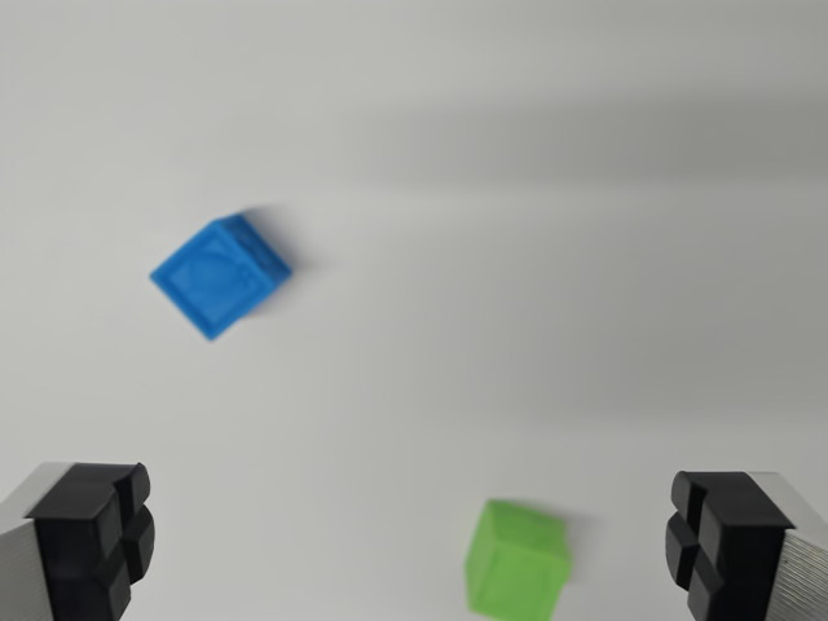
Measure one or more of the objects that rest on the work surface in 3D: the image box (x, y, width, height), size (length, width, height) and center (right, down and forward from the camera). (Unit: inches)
1. blue cube: [151, 215, 140, 125], [2.4, 2.1, 2.0], [-4.6, -1.0, 16.7] in

